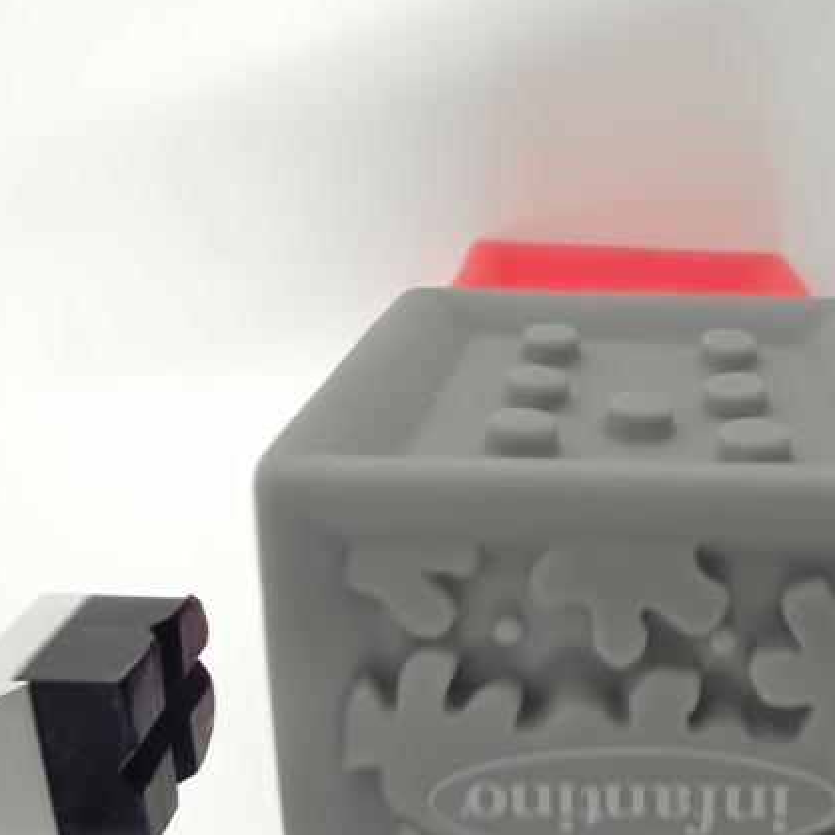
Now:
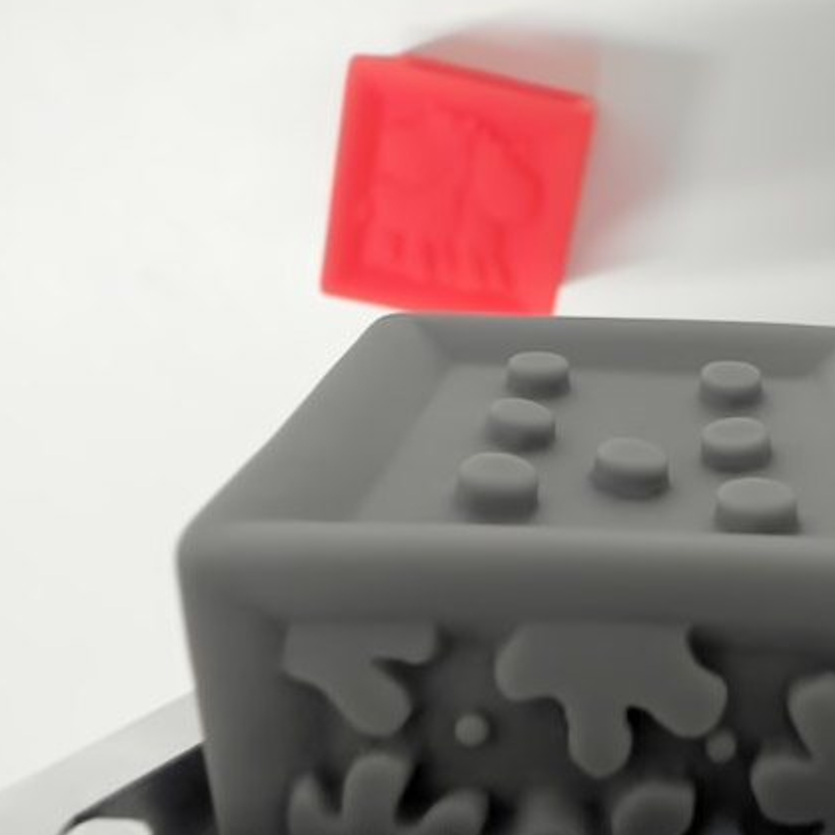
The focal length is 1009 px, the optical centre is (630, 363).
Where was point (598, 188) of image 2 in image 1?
hidden
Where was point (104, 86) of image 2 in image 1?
[49, 361]
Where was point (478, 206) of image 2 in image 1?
hidden
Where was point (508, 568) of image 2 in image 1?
moved
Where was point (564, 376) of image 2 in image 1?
moved
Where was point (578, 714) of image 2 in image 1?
moved
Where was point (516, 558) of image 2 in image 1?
moved
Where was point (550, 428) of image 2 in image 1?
moved
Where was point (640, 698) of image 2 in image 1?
moved
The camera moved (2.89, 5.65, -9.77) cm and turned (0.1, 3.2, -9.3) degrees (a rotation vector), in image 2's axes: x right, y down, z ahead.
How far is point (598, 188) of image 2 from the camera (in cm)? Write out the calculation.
Match in image 1: hidden, so can't triangulate
Depth ≈ 27.9 cm
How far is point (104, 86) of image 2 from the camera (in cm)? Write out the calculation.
Match in image 1: (49, 361)
Lens distortion: small
Without the rotation = (49, 361) rotated by (-0.1, -3.2, 9.3) degrees = (-20, 261)
Parallax in y = 261 - 86 = 175 px
Pixels from centre = 261 - 363 = -102 px
Depth = (focal length × move down - pixels from centre × move ahead) / parallax = (1009 × 5.65 - (-102) × (-9.77)) / 175 = (5700.85 - 996.54) / 175 = 4704.31 / 175 = 26.9 cm
